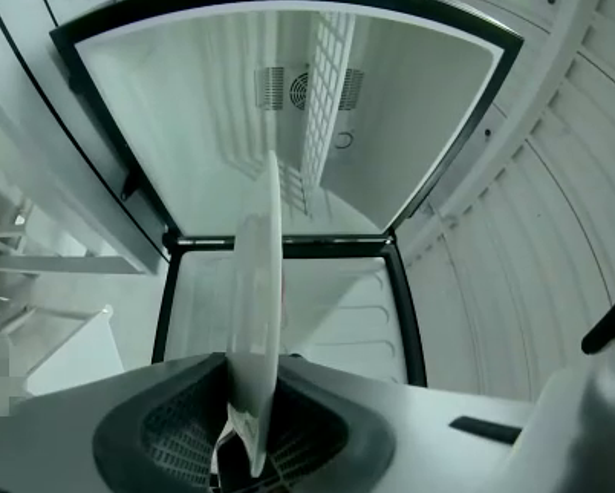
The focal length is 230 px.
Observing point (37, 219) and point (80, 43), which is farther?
point (37, 219)

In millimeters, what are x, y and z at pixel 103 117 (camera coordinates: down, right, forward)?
(-155, -227, 176)

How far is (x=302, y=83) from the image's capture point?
369mm

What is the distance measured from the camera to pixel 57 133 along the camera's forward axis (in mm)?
136

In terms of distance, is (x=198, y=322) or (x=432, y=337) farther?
(x=432, y=337)

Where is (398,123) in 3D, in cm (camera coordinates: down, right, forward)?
(-20.3, 16.3, 37.2)

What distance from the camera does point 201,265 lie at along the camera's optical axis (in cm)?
36.8

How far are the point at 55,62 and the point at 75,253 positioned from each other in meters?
0.564

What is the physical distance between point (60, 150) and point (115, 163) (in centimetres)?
9.3

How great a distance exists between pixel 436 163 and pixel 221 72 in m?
0.376

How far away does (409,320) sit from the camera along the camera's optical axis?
40.7 cm

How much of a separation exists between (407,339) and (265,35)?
0.548 m

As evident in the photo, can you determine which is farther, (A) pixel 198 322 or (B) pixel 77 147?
(A) pixel 198 322

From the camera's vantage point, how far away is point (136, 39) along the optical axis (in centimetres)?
16.1

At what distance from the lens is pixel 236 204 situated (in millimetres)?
459

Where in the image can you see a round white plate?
(257, 256)

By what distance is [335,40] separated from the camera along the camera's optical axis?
0.707 ft

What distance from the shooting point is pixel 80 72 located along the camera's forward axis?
0.398 ft
